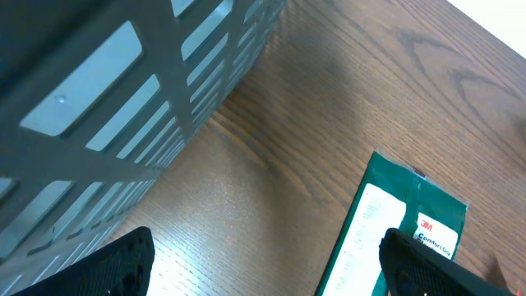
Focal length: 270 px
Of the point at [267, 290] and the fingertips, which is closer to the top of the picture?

the fingertips

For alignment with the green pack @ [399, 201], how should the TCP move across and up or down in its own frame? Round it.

right: 15 centimeters and down: 12 centimeters

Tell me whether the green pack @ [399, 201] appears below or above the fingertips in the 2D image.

above

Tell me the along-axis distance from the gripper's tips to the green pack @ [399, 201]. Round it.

17 centimeters

